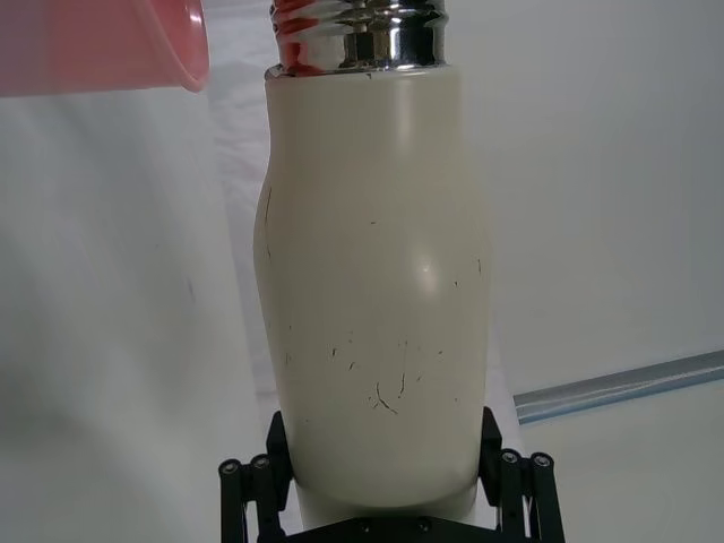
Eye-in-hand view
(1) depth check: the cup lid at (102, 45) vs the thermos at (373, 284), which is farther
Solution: thermos
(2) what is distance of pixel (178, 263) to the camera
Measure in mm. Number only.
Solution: 320
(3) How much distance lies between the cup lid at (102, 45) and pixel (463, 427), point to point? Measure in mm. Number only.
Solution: 136
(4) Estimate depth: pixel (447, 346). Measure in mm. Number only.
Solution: 126
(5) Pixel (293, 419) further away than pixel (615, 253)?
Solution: no
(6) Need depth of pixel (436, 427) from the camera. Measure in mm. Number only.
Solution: 137
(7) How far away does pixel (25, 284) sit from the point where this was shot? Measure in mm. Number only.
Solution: 155
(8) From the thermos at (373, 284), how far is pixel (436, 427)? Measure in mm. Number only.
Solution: 53
